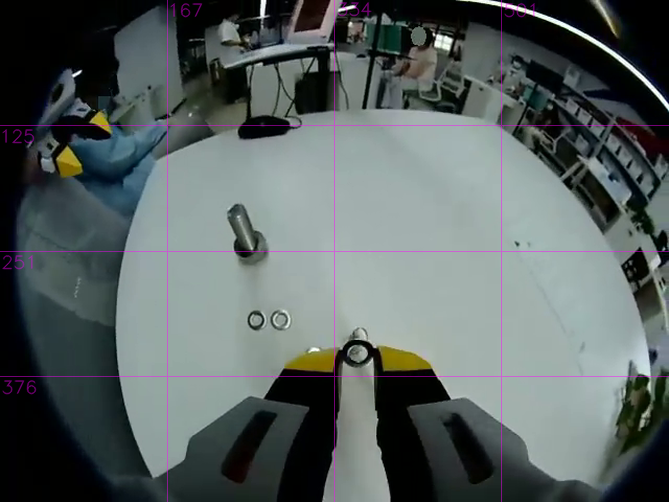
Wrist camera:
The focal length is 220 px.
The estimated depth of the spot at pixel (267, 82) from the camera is 143.7 cm.
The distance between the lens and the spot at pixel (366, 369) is 17.4 cm.
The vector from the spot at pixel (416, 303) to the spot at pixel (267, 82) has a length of 212.8 cm.
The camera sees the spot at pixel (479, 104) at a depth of 219.7 cm.
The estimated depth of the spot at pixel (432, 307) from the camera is 21.2 cm.
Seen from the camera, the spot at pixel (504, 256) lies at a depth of 26.1 cm.
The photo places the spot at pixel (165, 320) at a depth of 17.0 cm.
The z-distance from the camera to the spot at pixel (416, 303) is 21.3 cm.
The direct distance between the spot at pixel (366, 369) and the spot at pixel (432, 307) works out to 9.2 cm.
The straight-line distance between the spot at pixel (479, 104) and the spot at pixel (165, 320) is 356.4 cm.
